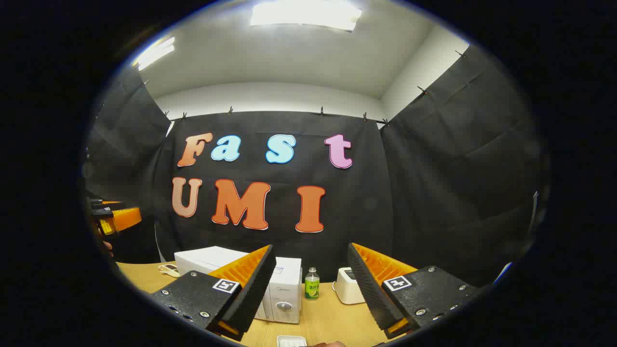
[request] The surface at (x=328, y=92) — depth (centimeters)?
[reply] 207.3
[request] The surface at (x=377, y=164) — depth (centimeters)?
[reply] 98.7
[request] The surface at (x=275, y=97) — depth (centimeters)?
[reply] 187.4
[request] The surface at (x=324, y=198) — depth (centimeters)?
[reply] 88.2
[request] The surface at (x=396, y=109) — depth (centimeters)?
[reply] 161.5
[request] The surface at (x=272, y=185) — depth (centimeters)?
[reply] 87.9
